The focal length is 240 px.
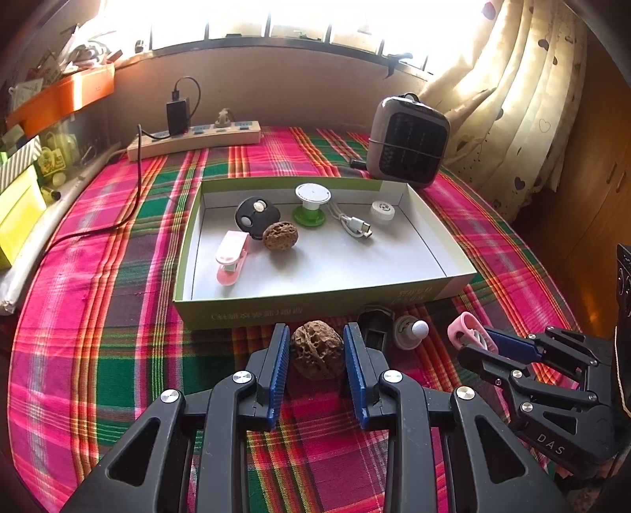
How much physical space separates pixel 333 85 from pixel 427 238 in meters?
0.456

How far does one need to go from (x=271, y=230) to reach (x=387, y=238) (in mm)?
124

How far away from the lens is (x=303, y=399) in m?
0.136

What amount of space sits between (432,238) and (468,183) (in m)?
0.592

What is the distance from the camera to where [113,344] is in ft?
0.420

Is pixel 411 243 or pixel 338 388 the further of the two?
pixel 411 243

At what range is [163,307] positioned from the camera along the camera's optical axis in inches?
6.25

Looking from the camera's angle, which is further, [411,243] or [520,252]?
[520,252]

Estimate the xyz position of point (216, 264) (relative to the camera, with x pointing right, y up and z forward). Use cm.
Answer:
(-8.2, 0.3, 19.1)

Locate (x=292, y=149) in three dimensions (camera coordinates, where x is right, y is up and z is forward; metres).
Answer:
(-0.039, 0.206, 0.385)

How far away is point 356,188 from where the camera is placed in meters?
0.265

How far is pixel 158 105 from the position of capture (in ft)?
1.241

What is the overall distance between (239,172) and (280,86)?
1.034 ft

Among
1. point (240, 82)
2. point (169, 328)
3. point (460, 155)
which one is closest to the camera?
point (169, 328)

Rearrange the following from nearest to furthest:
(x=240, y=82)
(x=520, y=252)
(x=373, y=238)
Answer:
(x=373, y=238), (x=520, y=252), (x=240, y=82)

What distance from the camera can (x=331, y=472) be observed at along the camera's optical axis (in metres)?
0.105

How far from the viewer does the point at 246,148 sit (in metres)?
0.362

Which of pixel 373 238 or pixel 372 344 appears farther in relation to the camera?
pixel 373 238

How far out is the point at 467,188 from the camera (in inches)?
17.05

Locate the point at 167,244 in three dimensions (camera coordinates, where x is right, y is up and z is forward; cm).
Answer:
(-14.1, 2.3, 20.1)

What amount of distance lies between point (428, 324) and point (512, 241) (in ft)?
0.986

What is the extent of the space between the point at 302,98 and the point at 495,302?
0.555 metres

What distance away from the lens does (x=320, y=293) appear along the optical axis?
14.6 centimetres
